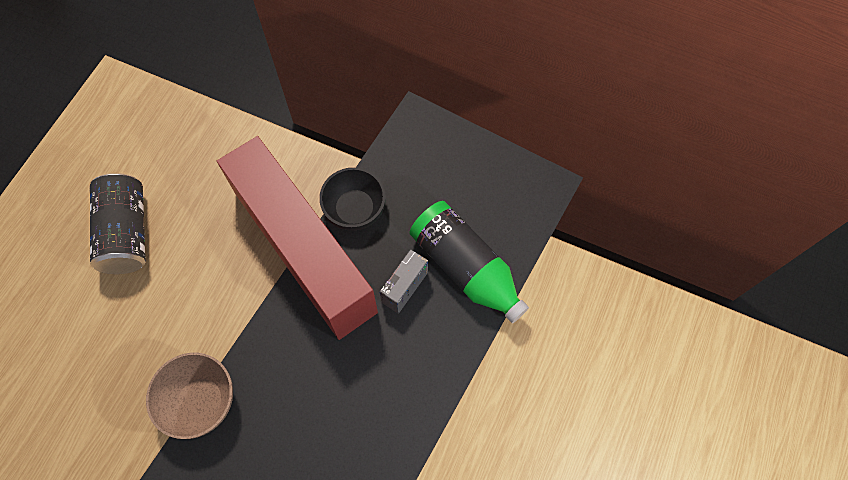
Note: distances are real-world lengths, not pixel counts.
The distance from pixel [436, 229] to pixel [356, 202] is 14.2 centimetres.
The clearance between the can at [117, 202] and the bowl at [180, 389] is 14.4 centimetres.
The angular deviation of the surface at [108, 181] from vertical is 86 degrees.
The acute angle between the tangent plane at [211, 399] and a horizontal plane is 0 degrees.
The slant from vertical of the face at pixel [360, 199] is 90 degrees.
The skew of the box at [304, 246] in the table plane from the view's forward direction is 37 degrees.
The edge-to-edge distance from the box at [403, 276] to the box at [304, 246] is 1.2 centimetres.
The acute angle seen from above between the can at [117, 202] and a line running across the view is 80 degrees.
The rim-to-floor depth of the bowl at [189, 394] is 4.2 centimetres.
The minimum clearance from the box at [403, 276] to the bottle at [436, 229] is 1.1 centimetres.
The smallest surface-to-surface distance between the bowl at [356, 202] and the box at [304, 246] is 1.7 centimetres.
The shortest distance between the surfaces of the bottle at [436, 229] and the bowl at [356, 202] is 4.9 centimetres.
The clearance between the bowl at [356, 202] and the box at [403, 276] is 6.9 centimetres.
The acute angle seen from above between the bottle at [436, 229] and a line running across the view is 49 degrees.
